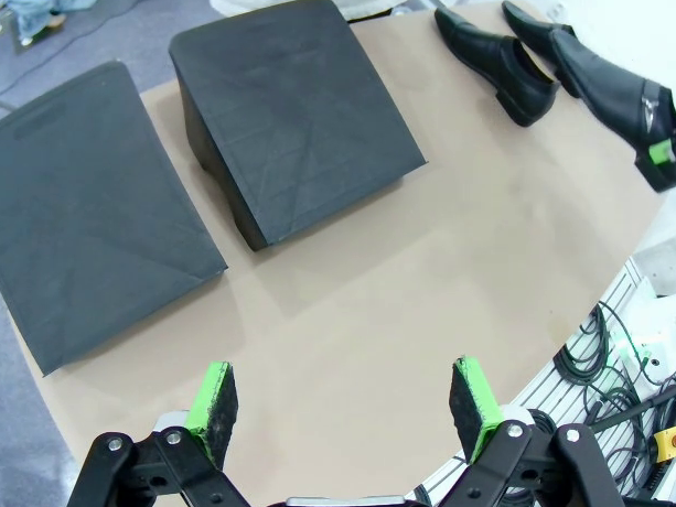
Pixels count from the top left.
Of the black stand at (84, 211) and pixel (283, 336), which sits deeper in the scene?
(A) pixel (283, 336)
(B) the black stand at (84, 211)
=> A
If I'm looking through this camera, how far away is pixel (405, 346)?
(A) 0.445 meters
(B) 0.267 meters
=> A
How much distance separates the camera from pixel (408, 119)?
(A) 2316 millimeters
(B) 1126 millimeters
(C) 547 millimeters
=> C
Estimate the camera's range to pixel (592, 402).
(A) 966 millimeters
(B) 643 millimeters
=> B
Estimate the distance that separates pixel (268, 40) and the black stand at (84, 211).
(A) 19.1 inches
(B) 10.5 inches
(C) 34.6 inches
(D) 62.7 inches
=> B
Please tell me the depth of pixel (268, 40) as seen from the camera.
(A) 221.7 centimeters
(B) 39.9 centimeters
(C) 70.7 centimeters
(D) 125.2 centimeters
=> B
